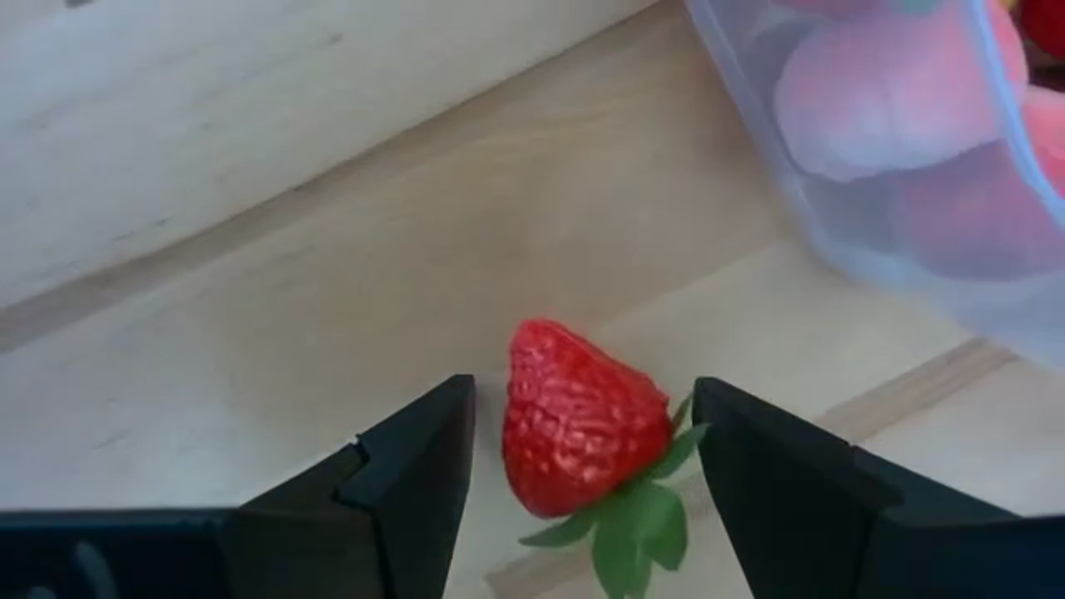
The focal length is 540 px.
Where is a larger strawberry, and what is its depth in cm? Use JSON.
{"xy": [589, 426], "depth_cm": 9.6}
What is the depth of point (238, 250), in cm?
9.9
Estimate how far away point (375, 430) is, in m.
0.079
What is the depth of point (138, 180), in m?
0.094
